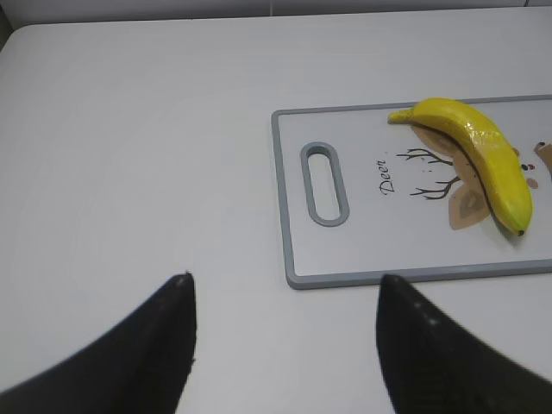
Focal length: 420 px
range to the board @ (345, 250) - 389 mm
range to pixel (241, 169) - 459 mm
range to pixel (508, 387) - 68 mm
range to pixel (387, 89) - 537 mm
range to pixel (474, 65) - 563 mm
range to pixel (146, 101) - 534 mm
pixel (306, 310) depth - 358 mm
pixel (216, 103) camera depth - 527 mm
